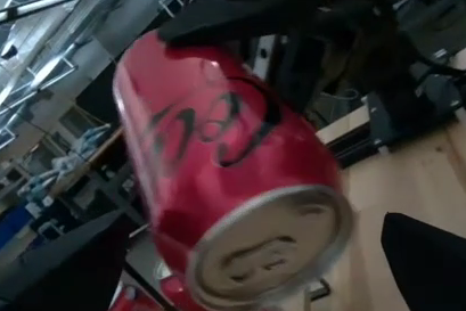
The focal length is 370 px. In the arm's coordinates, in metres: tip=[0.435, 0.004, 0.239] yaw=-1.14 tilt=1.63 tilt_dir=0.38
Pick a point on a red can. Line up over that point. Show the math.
Red can: at (238, 173)
Spot straight below the gripper: (271, 242)
Gap right in the picture ~ 0.005 m, ignoring height (the point only appears left of the landing spot because of the viewpoint)
Gap up in the picture ~ -0.003 m
Picture right, in the arm's axes = (cos(yaw), sin(yaw)) = (cos(-1.14), sin(-1.14)) = (0.418, -0.909)
Picture up, in the arm's axes = (-sin(yaw), cos(yaw)) = (0.909, 0.418)
Move = gap right * picture right + gap up * picture up = 0.005 * (0.418, -0.909) + (-0.003) * (0.909, 0.418) = (-0.001, -0.006) m
New position = tip + move = (0.435, 0.004) + (-0.001, -0.006) = (0.434, -0.002) m
Distance to move = sqrt((-0.001)**2 + (-0.006)**2) = 0.006 m
Lined up to begin with (within 0.02 m)? 0.006 < 0.02, so yes
